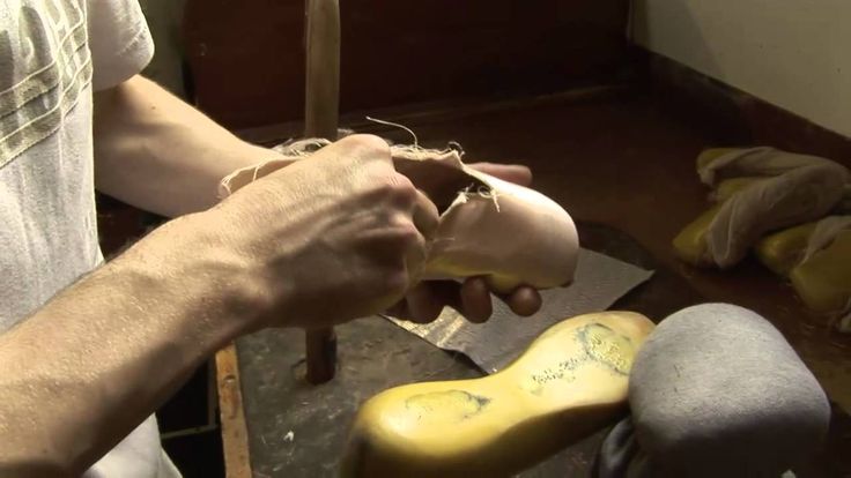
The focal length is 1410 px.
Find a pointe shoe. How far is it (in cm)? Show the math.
Location: (473, 219)
Edge pixels: (237, 171), (577, 258)
Apparent size = √((577 − 237)² + (258 − 171)²) = 351 px
Physical size ≈ 22.0 cm
Depth = focal length × physical size / apparent size = 1410 × 22.0 / 351 = 88.4 cm
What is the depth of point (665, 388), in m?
0.900
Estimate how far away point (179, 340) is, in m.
0.633
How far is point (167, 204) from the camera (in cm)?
85.4
